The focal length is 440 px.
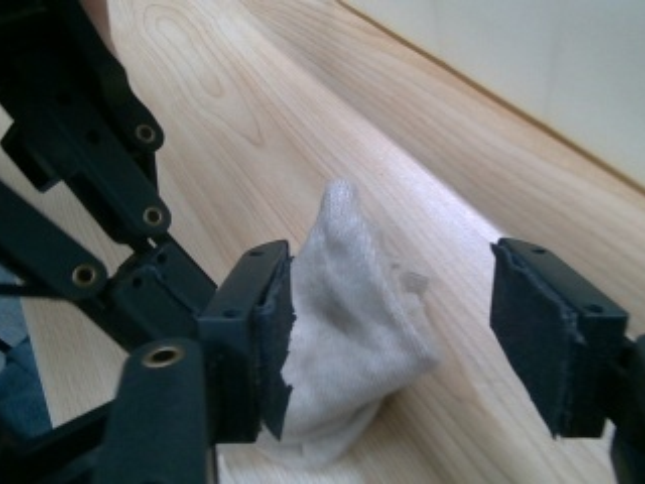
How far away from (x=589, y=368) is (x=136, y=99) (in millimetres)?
118

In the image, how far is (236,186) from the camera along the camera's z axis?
19.8 centimetres

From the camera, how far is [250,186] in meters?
0.195

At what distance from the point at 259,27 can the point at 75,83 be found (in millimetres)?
174

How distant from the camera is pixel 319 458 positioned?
0.430 feet

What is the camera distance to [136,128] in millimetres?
116

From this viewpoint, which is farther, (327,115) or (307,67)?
(307,67)

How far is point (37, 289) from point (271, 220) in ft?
0.305

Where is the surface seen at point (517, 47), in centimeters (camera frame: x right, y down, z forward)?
(6.7, -6.7, 14.6)

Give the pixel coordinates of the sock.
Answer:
(351, 333)

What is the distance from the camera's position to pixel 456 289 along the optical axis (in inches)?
5.72

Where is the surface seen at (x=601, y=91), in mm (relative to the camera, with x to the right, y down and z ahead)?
(85, -46, 127)

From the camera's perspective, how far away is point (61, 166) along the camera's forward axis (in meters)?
0.113

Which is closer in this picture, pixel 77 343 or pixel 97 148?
pixel 97 148

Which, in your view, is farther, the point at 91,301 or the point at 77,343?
the point at 77,343

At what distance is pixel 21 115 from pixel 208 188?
97mm

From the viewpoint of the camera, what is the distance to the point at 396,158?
18.1cm

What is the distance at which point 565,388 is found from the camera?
0.068m
